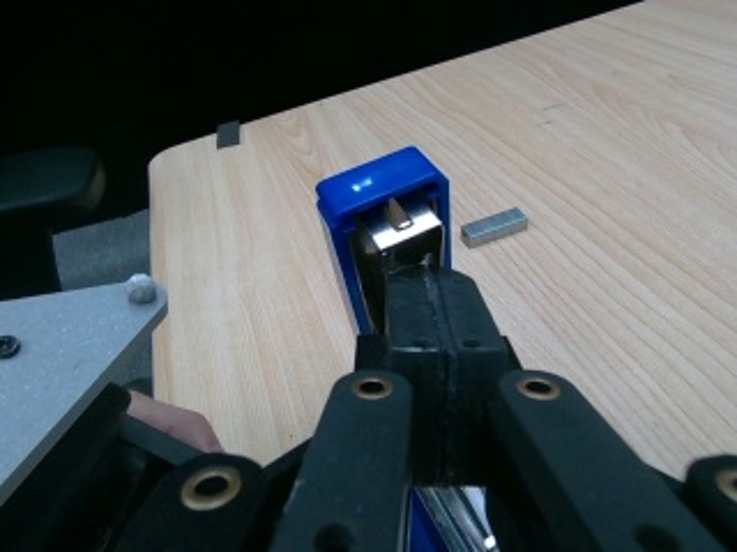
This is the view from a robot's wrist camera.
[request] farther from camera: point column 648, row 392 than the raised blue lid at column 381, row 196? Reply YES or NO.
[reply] YES
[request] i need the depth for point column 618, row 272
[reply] around 24.6 cm
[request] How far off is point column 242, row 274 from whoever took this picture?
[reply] around 30.0 cm
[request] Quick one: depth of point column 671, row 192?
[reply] around 28.4 cm
